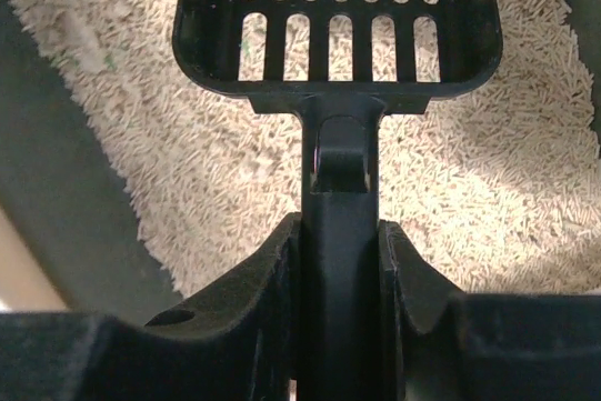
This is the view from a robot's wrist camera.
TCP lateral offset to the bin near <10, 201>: Left: 5.3 in
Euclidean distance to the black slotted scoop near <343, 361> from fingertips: 1.7 in
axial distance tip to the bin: 1.2 in
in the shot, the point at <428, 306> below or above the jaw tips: Below
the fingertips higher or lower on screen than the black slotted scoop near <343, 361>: Higher
